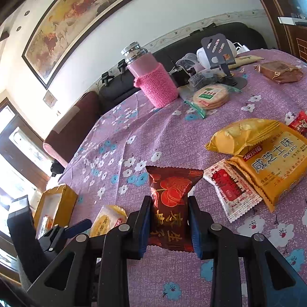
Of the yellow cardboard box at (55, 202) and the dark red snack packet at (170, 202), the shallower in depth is the dark red snack packet.
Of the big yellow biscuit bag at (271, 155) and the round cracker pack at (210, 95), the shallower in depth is the big yellow biscuit bag.
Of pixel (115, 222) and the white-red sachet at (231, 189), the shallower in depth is the white-red sachet at (231, 189).
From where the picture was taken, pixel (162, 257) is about 12.7 cm away.
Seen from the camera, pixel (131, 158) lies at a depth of 28.2 cm.
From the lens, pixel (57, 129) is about 122.5 cm away.
